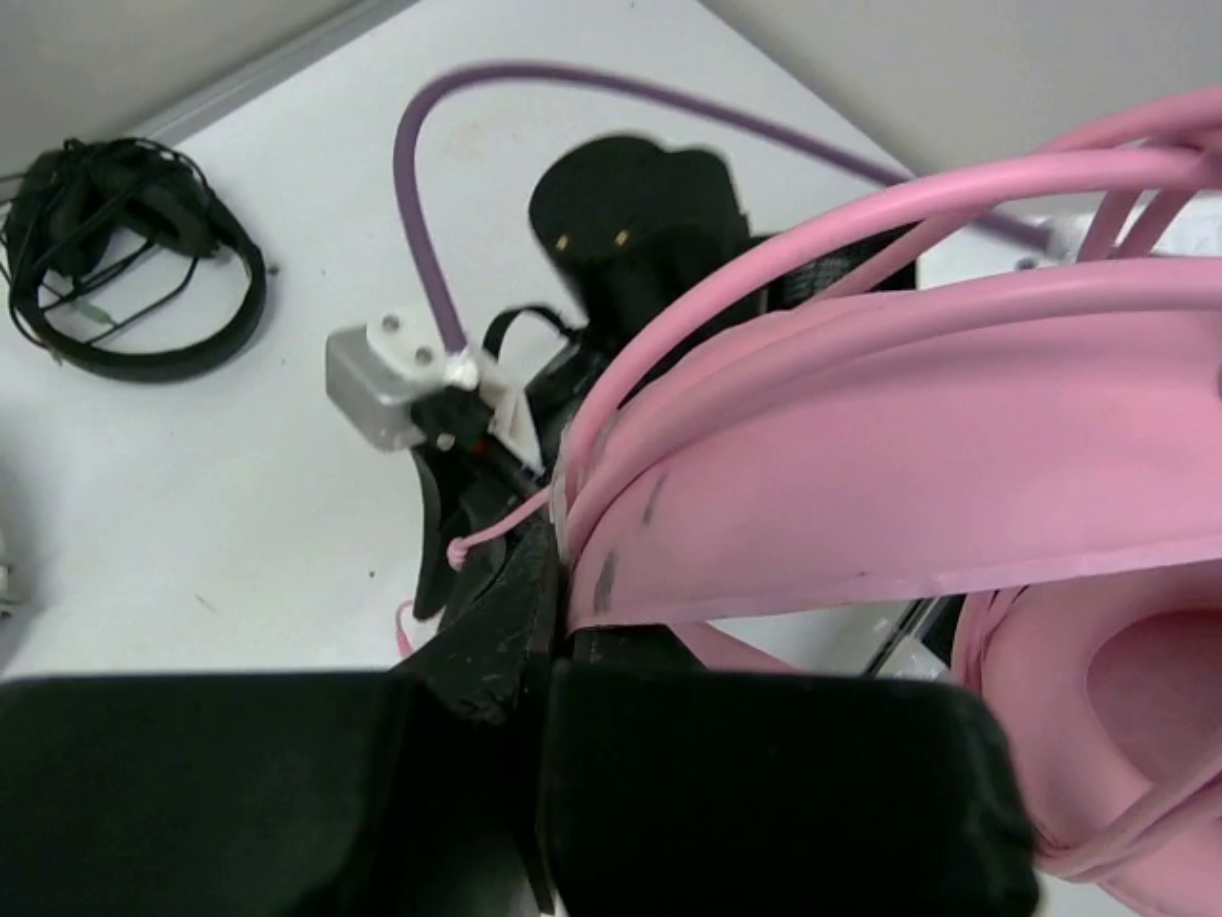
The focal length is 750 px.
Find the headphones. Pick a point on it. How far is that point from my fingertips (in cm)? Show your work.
Where the fingertips would meet: at (580, 549), depth ≈ 14.9 cm
Headphones: at (83, 191), depth ≈ 51.7 cm
Forward = object depth - fingertip depth = 51.7 - 14.9 = 36.8 cm
Right of the fingertips ≈ -36.2 cm
Down from the fingertips ≈ -20.7 cm
Total distance = √(forward² + right² + down²) = √(36.8² + (-36.2)² + (-20.7)²) = 55.6 cm
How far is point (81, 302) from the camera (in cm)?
55.4
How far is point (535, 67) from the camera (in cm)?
71.2
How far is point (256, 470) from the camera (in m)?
0.540
